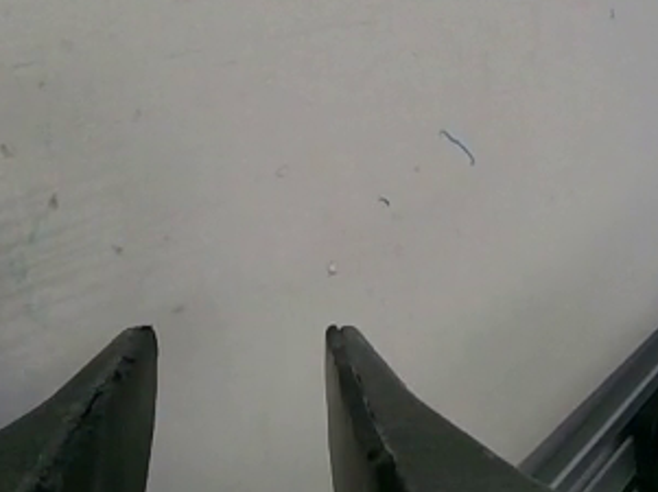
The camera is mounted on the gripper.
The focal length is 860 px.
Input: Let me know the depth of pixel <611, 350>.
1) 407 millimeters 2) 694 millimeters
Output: 1
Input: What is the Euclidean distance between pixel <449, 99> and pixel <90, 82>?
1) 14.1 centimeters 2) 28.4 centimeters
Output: 1
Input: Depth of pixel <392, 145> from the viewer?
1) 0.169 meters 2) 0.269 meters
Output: 2
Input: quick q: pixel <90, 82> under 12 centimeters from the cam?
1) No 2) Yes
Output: 1
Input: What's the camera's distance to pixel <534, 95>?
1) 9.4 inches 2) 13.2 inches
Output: 2
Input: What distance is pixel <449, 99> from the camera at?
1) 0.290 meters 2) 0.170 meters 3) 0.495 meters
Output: 1
